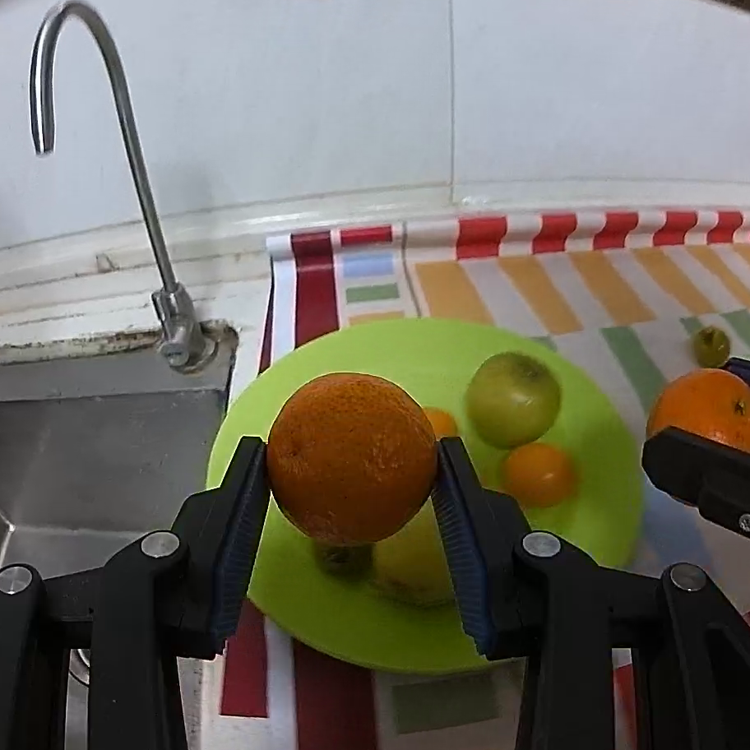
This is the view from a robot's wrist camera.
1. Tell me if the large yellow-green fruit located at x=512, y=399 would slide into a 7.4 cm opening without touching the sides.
Yes.
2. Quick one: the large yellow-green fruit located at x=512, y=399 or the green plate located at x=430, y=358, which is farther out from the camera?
green plate
